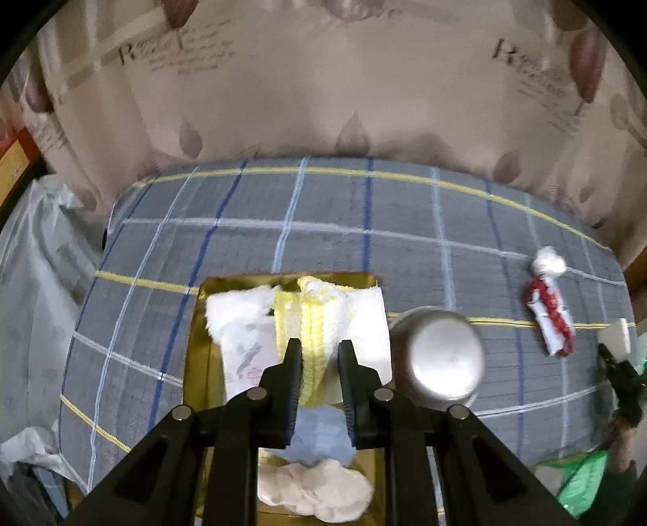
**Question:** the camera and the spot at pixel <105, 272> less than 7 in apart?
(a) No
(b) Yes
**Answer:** (a) No

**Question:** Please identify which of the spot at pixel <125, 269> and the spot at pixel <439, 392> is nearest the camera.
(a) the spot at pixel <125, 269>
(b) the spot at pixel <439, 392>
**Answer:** (b) the spot at pixel <439, 392>

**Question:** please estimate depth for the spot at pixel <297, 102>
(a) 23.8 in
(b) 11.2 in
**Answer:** (b) 11.2 in

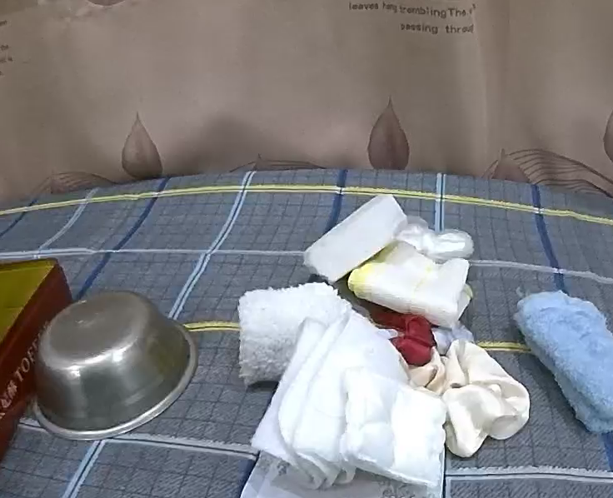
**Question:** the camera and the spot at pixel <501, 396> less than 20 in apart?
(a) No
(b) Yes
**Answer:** (b) Yes

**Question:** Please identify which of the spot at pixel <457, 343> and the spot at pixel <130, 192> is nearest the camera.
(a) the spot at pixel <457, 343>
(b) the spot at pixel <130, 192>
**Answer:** (a) the spot at pixel <457, 343>

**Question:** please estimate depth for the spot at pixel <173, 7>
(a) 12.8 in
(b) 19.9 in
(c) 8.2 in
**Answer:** (b) 19.9 in

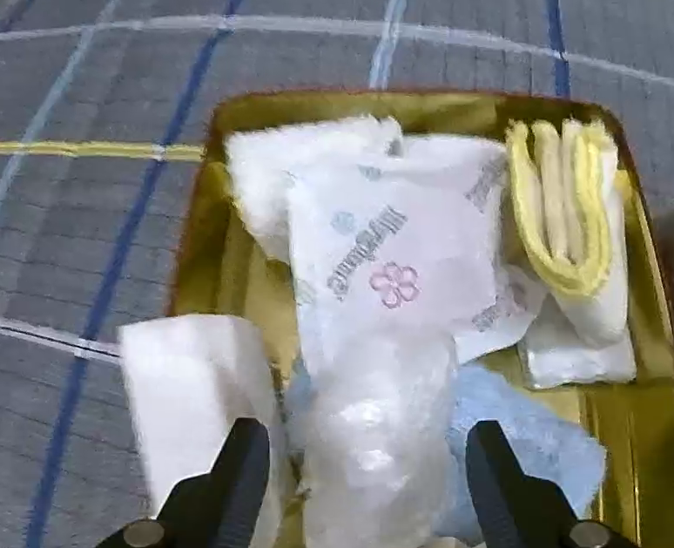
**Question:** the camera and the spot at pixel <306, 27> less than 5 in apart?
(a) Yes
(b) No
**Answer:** (b) No

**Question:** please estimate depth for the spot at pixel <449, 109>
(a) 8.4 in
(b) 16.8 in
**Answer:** (a) 8.4 in

